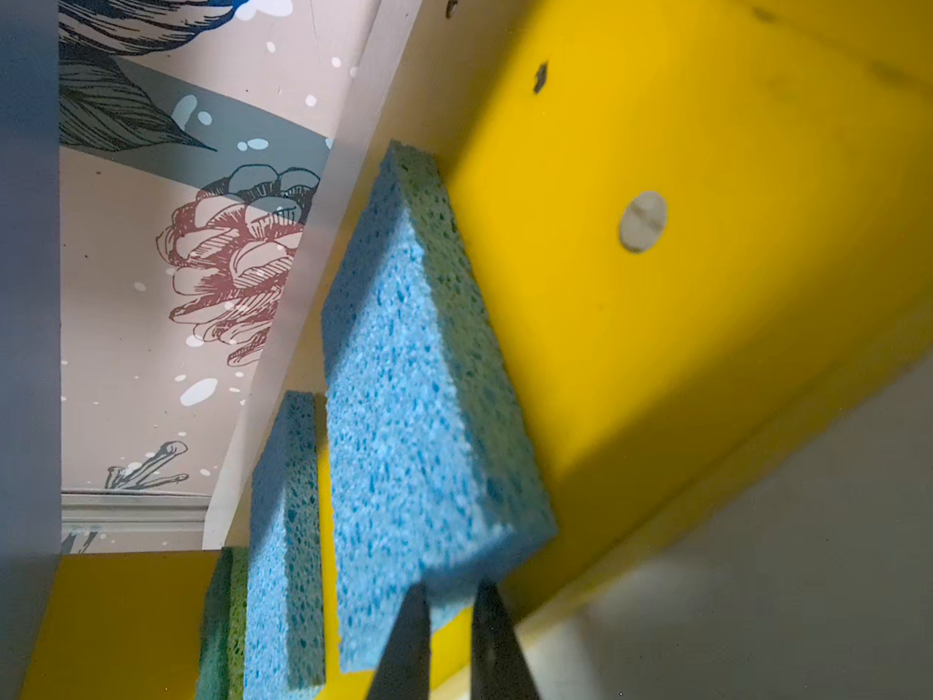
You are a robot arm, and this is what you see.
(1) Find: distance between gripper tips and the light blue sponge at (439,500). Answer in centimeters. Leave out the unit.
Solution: 1.9
